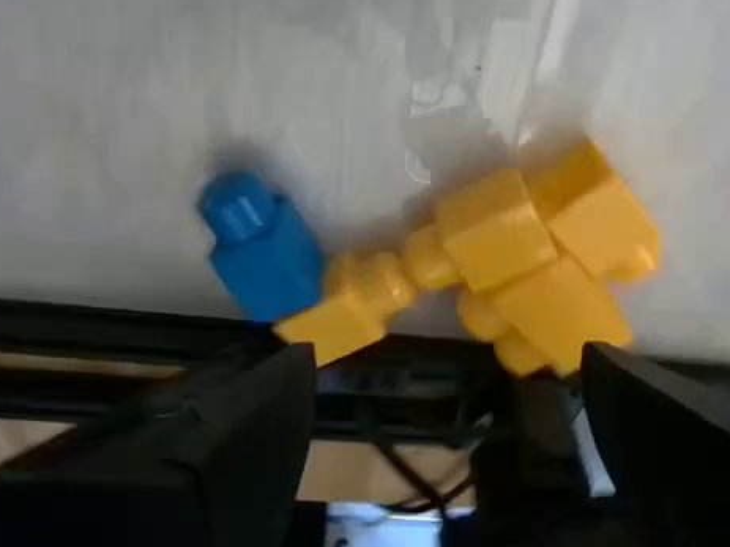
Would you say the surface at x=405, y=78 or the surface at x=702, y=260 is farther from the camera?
the surface at x=702, y=260
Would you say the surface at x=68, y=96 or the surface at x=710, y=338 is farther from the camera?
the surface at x=710, y=338
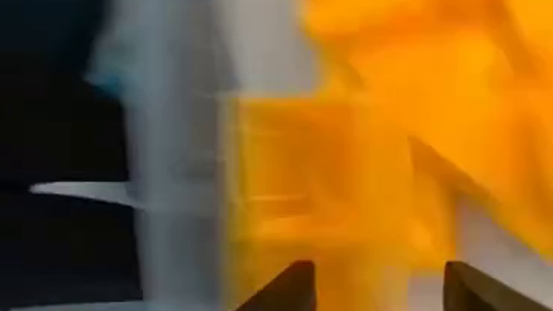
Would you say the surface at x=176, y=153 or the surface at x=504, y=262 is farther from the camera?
the surface at x=176, y=153
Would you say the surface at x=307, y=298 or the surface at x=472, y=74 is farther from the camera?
the surface at x=472, y=74
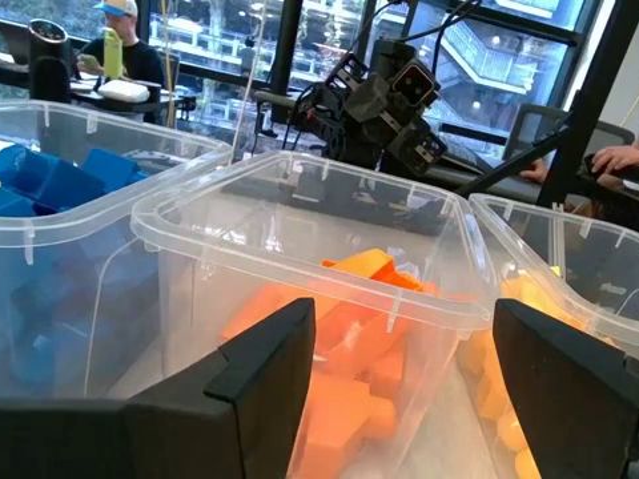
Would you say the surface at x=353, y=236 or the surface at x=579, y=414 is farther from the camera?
the surface at x=353, y=236
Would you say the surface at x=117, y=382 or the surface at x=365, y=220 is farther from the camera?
the surface at x=365, y=220
